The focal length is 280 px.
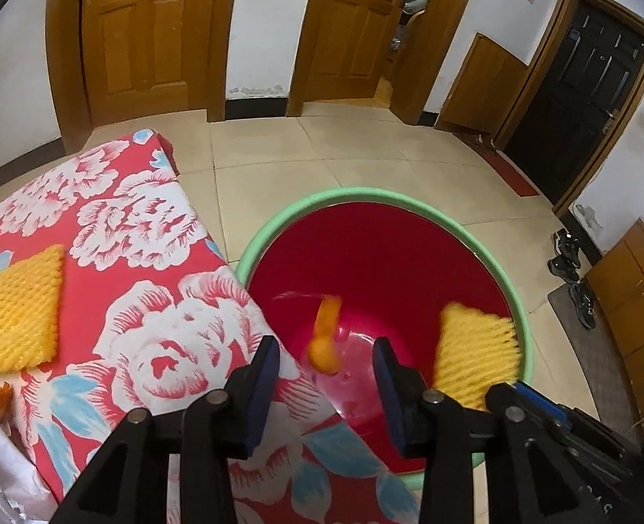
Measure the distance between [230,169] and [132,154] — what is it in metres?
0.958

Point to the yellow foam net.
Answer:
(474, 358)

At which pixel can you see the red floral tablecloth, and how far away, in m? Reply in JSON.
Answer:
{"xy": [151, 253], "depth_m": 0.153}

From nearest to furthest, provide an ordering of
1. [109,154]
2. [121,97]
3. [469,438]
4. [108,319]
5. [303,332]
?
1. [469,438]
2. [108,319]
3. [109,154]
4. [303,332]
5. [121,97]

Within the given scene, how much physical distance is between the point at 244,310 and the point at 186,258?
0.052 m

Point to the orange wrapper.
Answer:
(326, 331)

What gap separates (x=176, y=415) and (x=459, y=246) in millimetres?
266

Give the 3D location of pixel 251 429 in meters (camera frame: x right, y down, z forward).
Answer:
(-0.022, 0.050, 0.072)

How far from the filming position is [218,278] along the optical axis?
0.152m

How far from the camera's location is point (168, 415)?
7.0 cm

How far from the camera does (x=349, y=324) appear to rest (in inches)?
16.41

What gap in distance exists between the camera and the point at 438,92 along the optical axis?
164.5 cm

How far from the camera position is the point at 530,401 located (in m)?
0.107

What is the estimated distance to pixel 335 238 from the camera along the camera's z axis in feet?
0.902

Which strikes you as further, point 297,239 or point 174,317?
point 297,239

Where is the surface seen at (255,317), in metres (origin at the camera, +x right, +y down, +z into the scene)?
(-0.035, 0.029, 0.141)

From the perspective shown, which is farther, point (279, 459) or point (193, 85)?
point (193, 85)

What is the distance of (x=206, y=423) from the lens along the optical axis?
64 mm

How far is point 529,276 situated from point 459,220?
452 millimetres

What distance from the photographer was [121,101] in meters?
1.144
